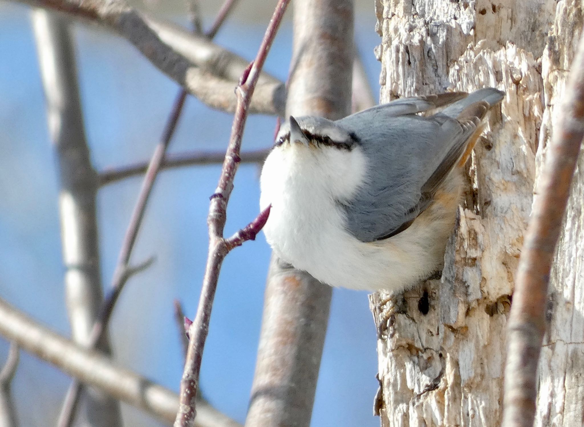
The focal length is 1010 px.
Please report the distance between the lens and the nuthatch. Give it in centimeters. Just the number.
43.1
